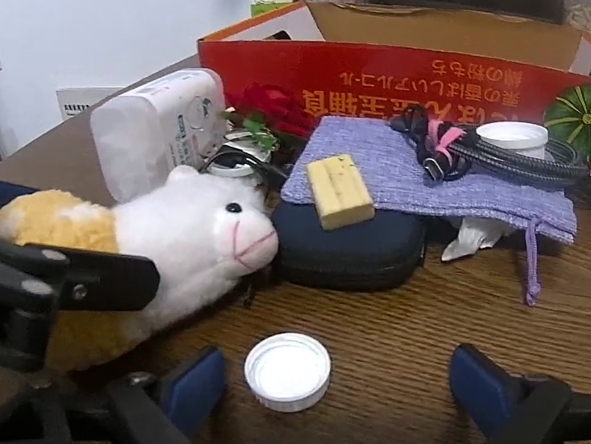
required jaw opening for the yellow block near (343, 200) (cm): 2.2
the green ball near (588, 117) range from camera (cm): 26.3
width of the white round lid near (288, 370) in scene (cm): 3.1
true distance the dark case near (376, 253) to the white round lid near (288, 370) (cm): 6.0
